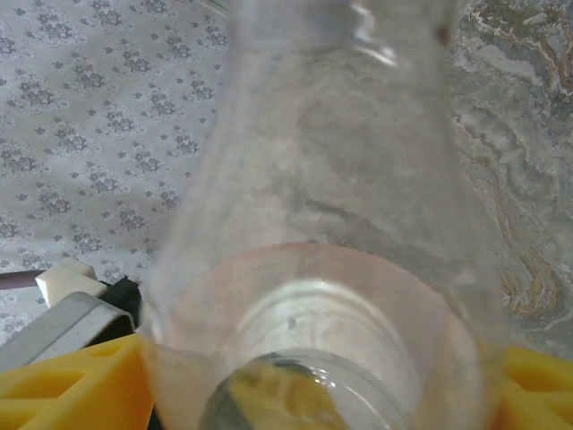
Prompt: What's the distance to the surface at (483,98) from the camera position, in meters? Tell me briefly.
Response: The depth of the surface at (483,98) is 0.291 meters.

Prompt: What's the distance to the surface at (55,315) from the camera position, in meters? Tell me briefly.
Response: The depth of the surface at (55,315) is 0.117 meters.

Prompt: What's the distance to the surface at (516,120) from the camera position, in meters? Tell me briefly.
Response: The depth of the surface at (516,120) is 0.263 meters.

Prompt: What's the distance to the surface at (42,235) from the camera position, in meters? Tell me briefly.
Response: The depth of the surface at (42,235) is 0.600 meters.

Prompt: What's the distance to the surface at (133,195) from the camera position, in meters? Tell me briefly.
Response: The depth of the surface at (133,195) is 0.670 meters.

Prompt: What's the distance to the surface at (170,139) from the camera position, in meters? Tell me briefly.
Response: The depth of the surface at (170,139) is 0.692 meters.

